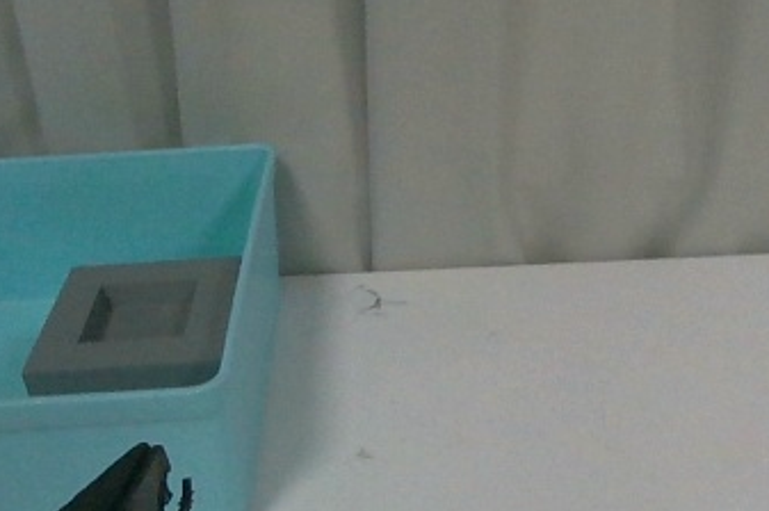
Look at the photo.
For this image, determine the depth of the square-recessed gray cube. (in metres) Number only.
0.445

does the tool need to go right to center on the square-recessed gray cube
no

